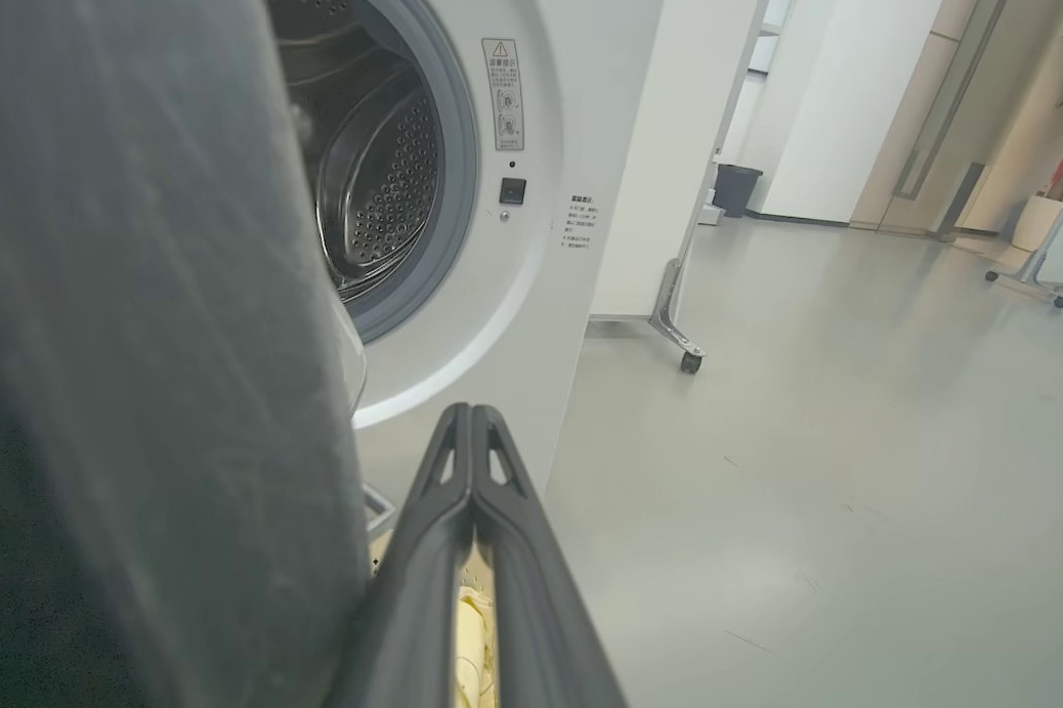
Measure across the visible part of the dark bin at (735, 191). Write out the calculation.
Real size: about 28.9 cm
Opposite edges: (730, 216), (741, 167)
Apparent size = sqrt((741 - 730)^2 + (216 - 167)^2) = 50 px
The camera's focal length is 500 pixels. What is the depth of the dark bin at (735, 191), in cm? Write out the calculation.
Distance = focal length * real size / apparent size = 500 * 28.9 / 50 = 289.0 cm
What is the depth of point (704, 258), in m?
2.220
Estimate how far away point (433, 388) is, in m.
0.499
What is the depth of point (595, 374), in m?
1.161
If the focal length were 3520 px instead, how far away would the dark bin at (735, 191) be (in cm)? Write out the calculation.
Distance = focal length * real size / apparent size = 3520 * 28.9 / 50 = 2034.6 cm
